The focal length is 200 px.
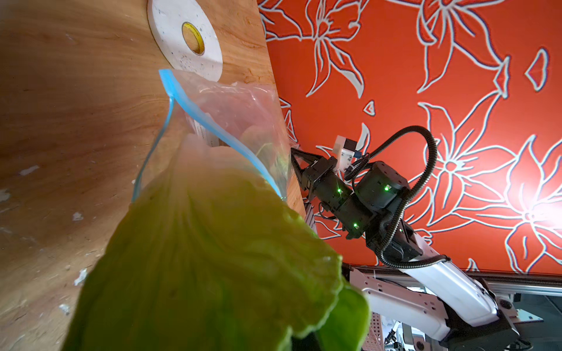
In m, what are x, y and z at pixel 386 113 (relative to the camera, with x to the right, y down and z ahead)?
(0.309, -0.160, 0.594)

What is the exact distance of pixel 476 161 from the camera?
557 millimetres

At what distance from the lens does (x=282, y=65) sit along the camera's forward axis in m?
0.650

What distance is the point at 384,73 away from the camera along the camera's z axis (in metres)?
0.565

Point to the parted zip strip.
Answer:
(212, 127)

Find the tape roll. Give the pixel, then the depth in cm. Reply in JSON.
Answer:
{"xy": [185, 36], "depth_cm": 28.3}

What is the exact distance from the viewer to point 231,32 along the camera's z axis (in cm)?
39.7

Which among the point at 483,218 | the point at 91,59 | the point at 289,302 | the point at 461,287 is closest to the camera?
the point at 289,302

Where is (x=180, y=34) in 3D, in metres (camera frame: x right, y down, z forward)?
(-0.141, -0.172, 0.267)

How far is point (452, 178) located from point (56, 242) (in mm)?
808

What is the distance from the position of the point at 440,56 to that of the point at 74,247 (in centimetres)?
75.6

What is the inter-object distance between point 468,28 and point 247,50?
54.1 centimetres

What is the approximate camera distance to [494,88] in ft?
1.637

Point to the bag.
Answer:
[237, 106]

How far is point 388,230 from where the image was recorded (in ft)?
1.049

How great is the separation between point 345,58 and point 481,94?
1.188 feet

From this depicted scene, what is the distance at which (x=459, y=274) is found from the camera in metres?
0.346

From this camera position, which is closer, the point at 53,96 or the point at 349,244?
the point at 53,96

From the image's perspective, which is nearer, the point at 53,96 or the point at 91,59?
the point at 53,96

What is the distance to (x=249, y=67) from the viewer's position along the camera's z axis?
0.450 m
